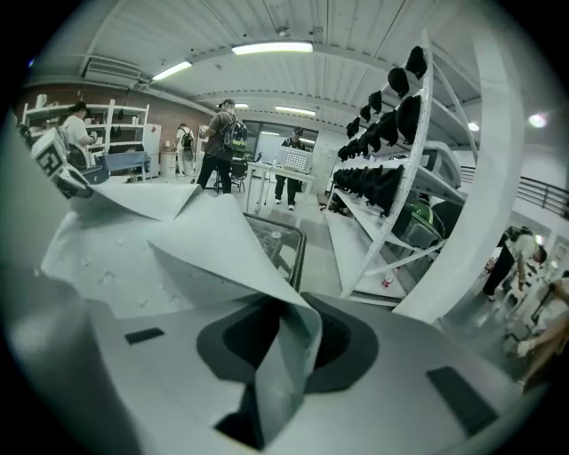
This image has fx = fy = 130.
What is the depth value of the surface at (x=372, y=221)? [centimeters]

87.0

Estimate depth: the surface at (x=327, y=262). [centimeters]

139.3

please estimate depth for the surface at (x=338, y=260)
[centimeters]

120.1

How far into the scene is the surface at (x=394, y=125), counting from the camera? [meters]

0.587

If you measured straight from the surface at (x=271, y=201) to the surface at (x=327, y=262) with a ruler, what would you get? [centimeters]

193.6

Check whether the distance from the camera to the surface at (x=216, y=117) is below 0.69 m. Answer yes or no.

no

